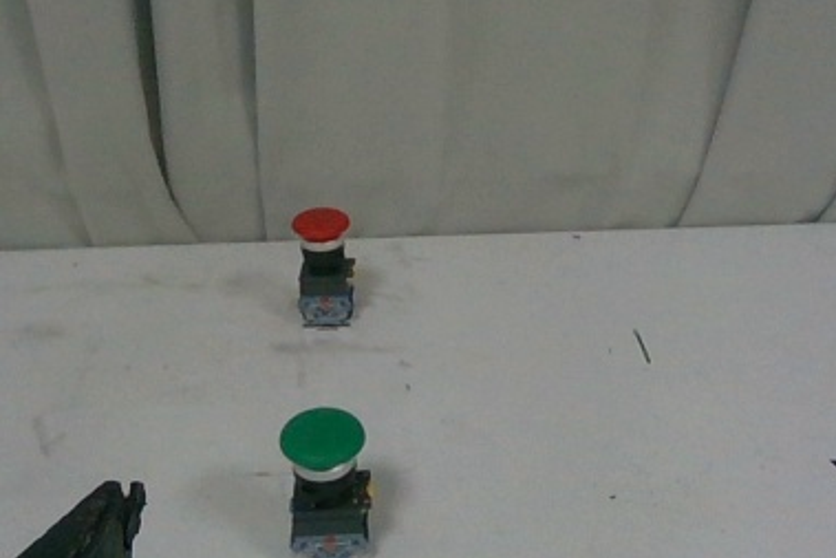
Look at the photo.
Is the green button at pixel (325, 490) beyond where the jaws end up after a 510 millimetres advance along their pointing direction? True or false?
False.
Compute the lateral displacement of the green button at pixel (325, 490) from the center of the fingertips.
It's 37 millimetres left.
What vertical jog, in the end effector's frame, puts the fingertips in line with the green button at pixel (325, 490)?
Offset is 206 millimetres down.
